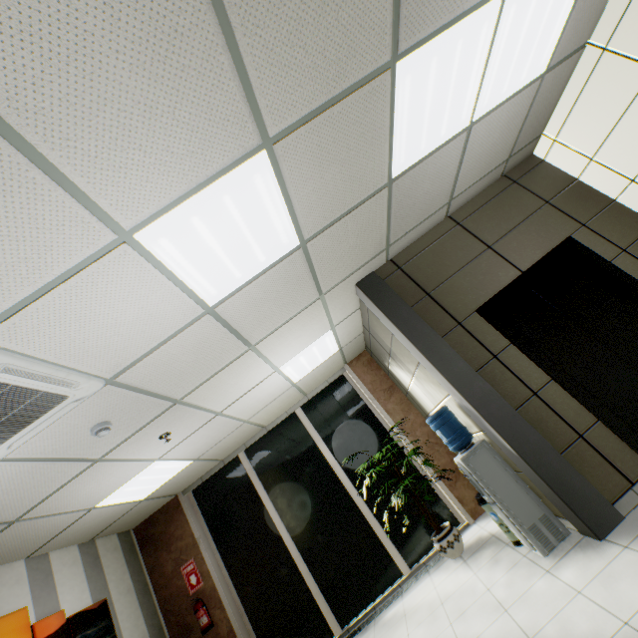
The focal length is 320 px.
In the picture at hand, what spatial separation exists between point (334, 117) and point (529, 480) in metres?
3.81

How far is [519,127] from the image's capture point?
3662 millimetres

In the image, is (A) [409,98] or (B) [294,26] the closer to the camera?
(B) [294,26]

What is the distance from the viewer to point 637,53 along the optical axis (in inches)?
118

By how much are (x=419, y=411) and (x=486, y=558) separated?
2.35 m

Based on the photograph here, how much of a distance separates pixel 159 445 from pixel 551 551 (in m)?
4.38

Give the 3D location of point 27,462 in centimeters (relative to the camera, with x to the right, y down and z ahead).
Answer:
(-252, 123, 275)

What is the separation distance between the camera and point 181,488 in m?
5.91

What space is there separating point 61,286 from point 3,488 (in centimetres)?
237

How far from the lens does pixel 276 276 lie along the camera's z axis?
117 inches

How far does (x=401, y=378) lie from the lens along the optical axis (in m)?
5.36

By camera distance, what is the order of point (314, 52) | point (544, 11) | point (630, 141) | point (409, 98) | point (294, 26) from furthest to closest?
1. point (630, 141)
2. point (544, 11)
3. point (409, 98)
4. point (314, 52)
5. point (294, 26)

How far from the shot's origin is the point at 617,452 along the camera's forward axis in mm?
2916

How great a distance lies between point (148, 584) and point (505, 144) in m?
8.50

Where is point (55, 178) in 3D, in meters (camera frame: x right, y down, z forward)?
(-1.21, -0.64, 1.46)

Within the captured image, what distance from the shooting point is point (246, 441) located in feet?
20.3

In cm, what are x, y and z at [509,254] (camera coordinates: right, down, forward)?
(232, -78, 388)

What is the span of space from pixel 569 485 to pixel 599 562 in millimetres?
552

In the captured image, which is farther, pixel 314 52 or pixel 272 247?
pixel 272 247

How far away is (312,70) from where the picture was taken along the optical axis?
1.79m

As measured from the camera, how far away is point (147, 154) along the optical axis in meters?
1.60

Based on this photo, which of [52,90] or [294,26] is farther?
[294,26]

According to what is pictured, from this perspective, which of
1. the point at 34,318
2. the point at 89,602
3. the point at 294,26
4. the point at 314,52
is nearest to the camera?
the point at 294,26
